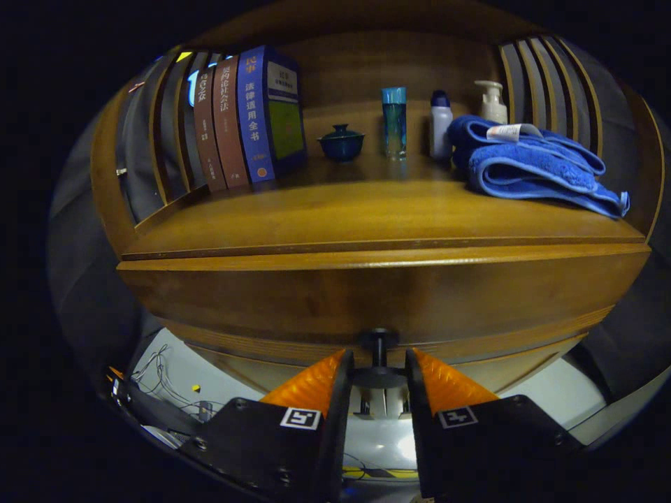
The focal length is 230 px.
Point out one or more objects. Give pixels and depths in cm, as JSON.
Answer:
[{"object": "drawer knob", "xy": [379, 349], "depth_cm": 11.8}, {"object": "countertop", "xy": [347, 216], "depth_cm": 13.4}]

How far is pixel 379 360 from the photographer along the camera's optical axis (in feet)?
0.367

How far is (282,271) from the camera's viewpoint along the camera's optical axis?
0.360 feet

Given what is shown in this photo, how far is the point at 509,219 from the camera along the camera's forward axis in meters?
0.105

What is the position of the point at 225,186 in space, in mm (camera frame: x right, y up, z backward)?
(-164, 107, -294)

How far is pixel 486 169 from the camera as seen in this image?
0.132 m

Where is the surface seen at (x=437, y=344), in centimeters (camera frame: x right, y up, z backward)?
(6.5, -7.1, -12.9)

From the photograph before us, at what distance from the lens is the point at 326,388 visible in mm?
87

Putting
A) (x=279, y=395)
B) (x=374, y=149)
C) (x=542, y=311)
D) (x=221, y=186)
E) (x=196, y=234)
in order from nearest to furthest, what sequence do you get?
1. (x=279, y=395)
2. (x=542, y=311)
3. (x=196, y=234)
4. (x=221, y=186)
5. (x=374, y=149)

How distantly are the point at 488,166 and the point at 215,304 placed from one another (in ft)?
0.758

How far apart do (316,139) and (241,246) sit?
14.54 inches

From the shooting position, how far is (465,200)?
134 mm

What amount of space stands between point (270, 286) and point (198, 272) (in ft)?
0.170

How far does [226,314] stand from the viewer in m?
0.144

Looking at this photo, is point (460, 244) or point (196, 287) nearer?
point (460, 244)

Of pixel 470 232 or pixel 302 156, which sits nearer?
pixel 470 232

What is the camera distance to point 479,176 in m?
0.133

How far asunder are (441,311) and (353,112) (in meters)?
0.410
